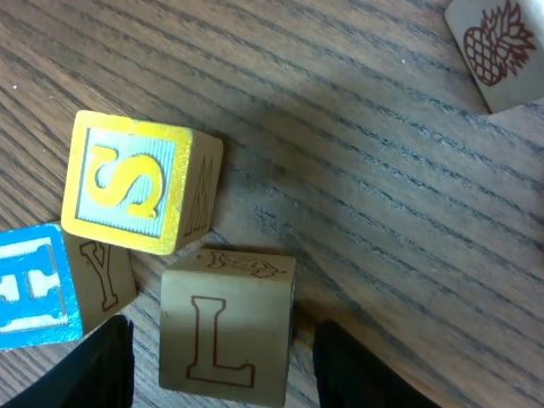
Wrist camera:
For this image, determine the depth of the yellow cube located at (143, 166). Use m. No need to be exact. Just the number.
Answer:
0.09
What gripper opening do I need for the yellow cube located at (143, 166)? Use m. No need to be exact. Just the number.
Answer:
0.04
